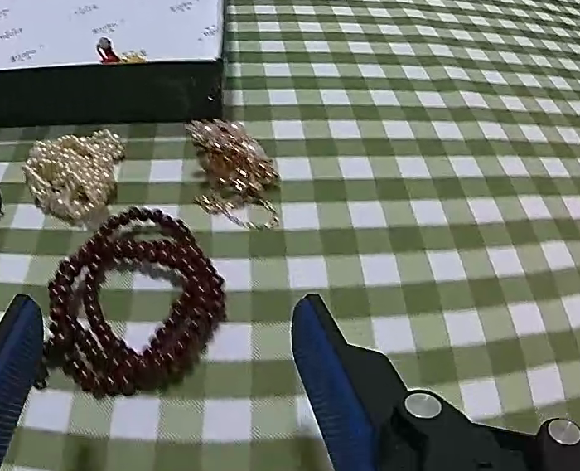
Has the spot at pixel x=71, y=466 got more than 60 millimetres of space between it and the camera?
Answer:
Yes.
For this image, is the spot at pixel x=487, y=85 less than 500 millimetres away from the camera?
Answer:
Yes.
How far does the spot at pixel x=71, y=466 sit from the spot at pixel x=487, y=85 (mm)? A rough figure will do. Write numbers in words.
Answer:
Two hundred ninety-six millimetres.
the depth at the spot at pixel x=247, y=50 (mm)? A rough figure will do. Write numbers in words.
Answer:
Three hundred millimetres.
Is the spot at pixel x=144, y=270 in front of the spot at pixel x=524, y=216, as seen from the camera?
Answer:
Yes.
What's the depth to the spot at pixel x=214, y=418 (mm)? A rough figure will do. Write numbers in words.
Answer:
One hundred fifty-two millimetres.
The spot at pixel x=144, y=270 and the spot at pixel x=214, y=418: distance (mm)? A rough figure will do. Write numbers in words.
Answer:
Sixty-five millimetres.
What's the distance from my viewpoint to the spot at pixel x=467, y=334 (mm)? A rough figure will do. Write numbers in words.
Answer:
One hundred eighty millimetres.
